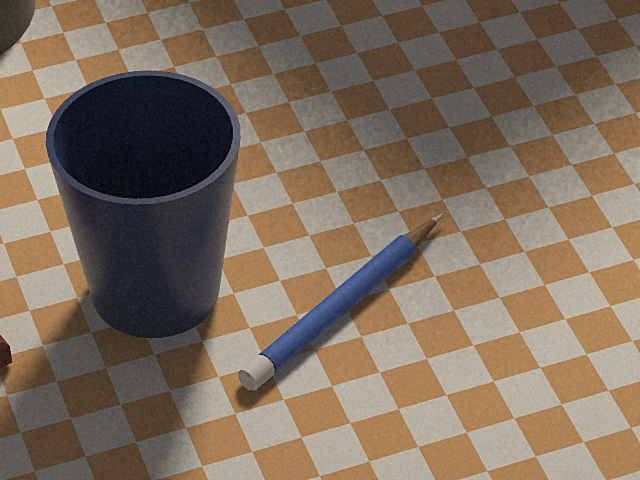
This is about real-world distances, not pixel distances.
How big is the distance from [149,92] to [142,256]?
7.2 cm

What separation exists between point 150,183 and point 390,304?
0.112m

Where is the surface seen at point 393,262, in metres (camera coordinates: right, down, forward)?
(0.031, 0.009, 0.952)

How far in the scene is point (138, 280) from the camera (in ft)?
2.957

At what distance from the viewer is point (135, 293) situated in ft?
2.982

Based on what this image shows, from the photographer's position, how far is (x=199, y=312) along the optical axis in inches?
36.72

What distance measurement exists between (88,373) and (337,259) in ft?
0.392

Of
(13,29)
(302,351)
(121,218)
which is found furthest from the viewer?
(13,29)

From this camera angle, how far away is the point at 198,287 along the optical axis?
3.011ft

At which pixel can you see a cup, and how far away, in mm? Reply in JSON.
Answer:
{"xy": [142, 155], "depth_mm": 937}

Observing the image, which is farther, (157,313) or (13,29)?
(13,29)

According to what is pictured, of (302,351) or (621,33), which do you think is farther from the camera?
(621,33)

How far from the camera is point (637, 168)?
1.003 metres

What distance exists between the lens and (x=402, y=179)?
998mm

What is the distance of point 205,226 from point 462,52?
218mm

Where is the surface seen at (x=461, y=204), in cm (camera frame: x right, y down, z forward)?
(6.2, -1.5, 98.7)

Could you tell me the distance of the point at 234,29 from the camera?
3.506ft

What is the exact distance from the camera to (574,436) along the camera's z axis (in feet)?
2.943
